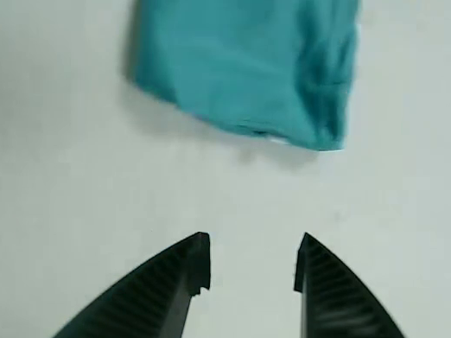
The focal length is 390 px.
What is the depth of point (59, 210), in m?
0.282
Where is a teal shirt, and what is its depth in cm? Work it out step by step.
Position in the image: (250, 55)
Edge pixels: (130, 40), (353, 71)
Apparent size = √((353 - 130)² + (71 - 40)²) = 225 px
Physical size ≈ 16.9 cm
Distance = focal length × physical size / apparent size = 390 × 16.9 / 225 = 29.3 cm
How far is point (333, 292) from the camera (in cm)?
10.0
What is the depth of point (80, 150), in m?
0.286
